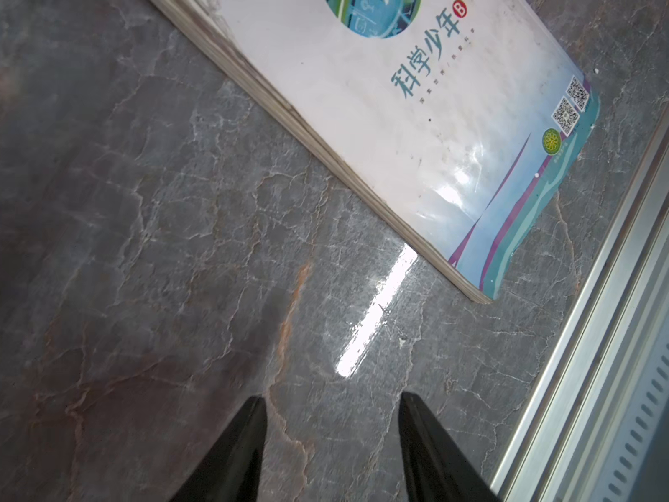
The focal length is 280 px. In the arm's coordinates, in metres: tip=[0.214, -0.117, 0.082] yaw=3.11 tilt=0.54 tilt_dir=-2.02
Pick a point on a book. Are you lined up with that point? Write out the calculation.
Book: pixel (437, 98)
Spot straight below the gripper: (304, 342)
Gap right in the picture ~ 0.088 m
Gap up in the picture ~ 0.145 m
Picture right, in the arm's axes = (cos(yaw), sin(yaw)) = (cos(3.11), sin(3.11)) = (-1.000, 0.032)
Picture up, in the arm's axes = (-sin(yaw), cos(yaw)) = (-0.032, -1.000)
Move = gap right * picture right + gap up * picture up = 0.088 * (-1.000, 0.032) + 0.145 * (-0.032, -1.000) = (-0.093, -0.142) m
Target = tip + move = (0.214, -0.117) + (-0.093, -0.142) = (0.121, -0.259) m
Length of the move = sqrt((-0.093)**2 + (-0.142)**2) = 0.170 m
Lined up (within 0.02 m)? 0.170 >= 0.02, so no
